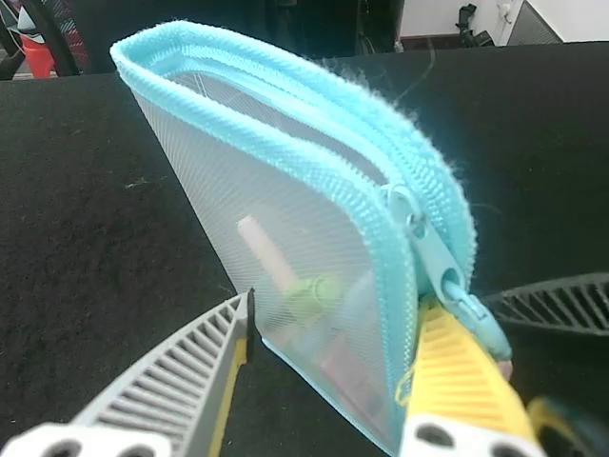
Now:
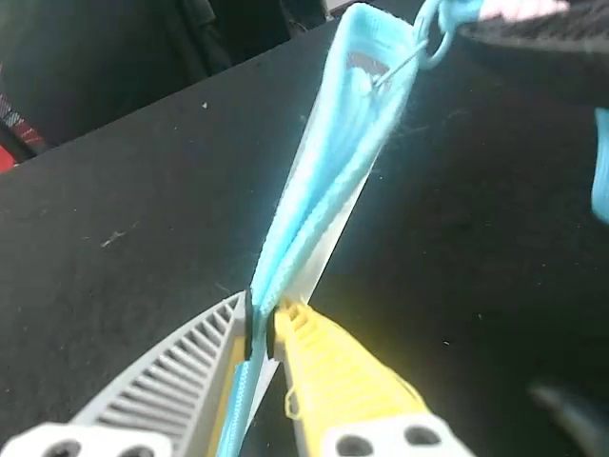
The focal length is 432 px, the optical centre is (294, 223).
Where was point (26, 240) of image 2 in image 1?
[48, 153]
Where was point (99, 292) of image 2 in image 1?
[107, 231]
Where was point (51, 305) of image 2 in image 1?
[55, 226]
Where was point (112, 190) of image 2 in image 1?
[149, 135]
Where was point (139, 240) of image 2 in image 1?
[162, 194]
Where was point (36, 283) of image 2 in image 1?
[46, 199]
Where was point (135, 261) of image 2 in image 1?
[152, 213]
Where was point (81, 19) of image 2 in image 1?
out of view
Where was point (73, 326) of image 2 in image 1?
[71, 255]
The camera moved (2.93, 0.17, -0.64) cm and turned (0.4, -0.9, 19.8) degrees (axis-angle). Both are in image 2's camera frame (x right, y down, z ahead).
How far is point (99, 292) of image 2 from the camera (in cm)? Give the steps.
Match in image 1: (107, 231)
Lens distortion: small
Corrected for the turn = (107, 231) rotated by (-0.4, 0.9, -19.8) degrees = (129, 295)
Parallax in x = 129 - 99 = 30 px
Pixels from centre = 129 - 294 = -165 px
Depth = (focal length · move right - pixels from centre · move ahead) / parallax = (432 · 2.93 - (-165) · (-0.64)) / 30 = (1265.76 - 105.6) / 30 = 1160.16 / 30 = 38.7 cm
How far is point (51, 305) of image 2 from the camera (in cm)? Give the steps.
Match in image 1: (55, 226)
Lens distortion: small
Corrected for the turn = (55, 226) rotated by (-0.4, 0.9, -19.8) degrees = (79, 308)
Parallax in x = 79 - 51 = 28 px
Pixels from centre = 79 - 294 = -215 px
Depth = (focal length · move right - pixels from centre · move ahead) / parallax = (432 · 2.93 - (-215) · (-0.64)) / 28 = (1265.76 - 137.6) / 28 = 1128.16 / 28 = 40.3 cm
